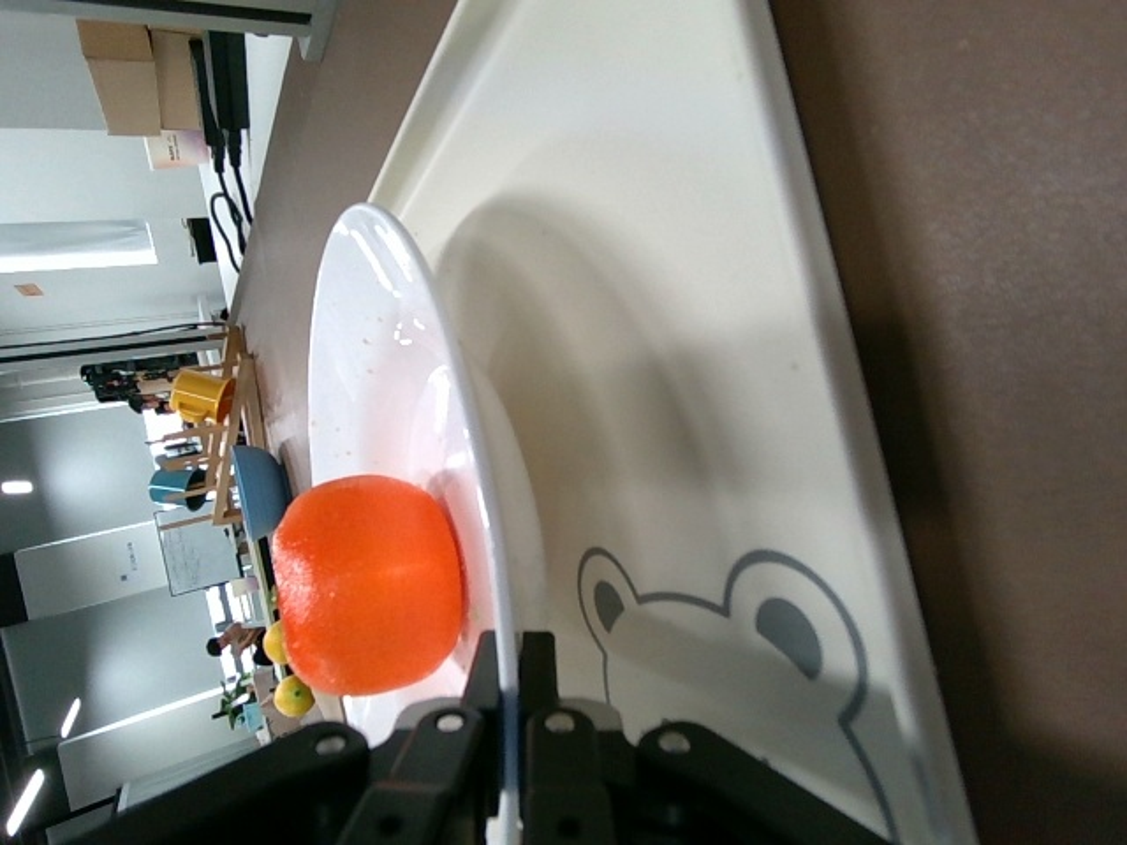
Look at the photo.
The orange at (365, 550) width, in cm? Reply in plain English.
Edge to edge, the orange at (365, 550) spans 5.4 cm.
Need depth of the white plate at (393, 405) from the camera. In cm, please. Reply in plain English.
In camera coordinates, the white plate at (393, 405) has a depth of 26.6 cm.
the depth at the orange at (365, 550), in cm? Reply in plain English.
In camera coordinates, the orange at (365, 550) has a depth of 20.5 cm.
